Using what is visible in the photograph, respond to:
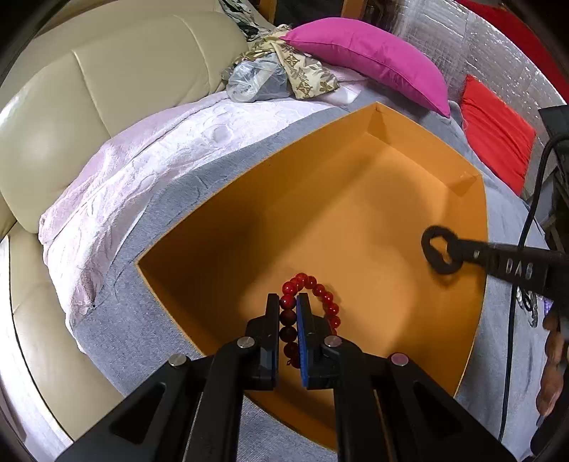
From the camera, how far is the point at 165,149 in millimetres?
254

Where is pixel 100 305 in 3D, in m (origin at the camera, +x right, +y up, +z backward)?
(-0.170, -0.056, -0.144)

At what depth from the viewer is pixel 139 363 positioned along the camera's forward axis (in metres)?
0.13

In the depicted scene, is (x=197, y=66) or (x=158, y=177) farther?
(x=197, y=66)

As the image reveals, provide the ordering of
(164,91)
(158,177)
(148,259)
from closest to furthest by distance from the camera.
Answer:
(148,259) → (158,177) → (164,91)

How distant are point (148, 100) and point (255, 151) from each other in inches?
9.53

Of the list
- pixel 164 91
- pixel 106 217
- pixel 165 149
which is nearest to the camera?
pixel 106 217

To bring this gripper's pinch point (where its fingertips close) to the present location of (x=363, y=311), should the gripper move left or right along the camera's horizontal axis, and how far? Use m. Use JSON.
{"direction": "right", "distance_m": 0.062}

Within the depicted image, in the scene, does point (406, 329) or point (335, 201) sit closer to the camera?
point (406, 329)

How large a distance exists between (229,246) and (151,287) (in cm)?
8.4

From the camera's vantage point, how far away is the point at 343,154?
258 millimetres

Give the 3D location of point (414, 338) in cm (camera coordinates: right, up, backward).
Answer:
(11.0, -7.9, -14.8)

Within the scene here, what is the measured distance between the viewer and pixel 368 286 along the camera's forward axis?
168mm

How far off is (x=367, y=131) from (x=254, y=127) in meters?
0.18

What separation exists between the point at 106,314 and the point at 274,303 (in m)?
0.16

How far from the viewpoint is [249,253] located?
0.17 meters

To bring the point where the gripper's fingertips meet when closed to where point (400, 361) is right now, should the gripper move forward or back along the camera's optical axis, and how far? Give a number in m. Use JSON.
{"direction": "back", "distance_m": 0.070}

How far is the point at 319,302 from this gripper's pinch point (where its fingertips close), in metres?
0.04

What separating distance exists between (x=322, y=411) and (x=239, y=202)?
0.532 ft

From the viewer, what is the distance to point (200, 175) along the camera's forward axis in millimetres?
213

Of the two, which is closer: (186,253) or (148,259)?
(148,259)

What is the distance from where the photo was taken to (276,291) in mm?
158

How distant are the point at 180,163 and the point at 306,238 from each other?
0.17m

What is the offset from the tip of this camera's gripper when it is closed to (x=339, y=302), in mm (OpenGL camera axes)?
(43, -9, -29)

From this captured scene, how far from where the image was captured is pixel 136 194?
192 mm

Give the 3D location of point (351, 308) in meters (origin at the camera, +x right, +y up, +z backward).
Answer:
(0.052, -0.049, -0.157)

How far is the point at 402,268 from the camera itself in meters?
0.18
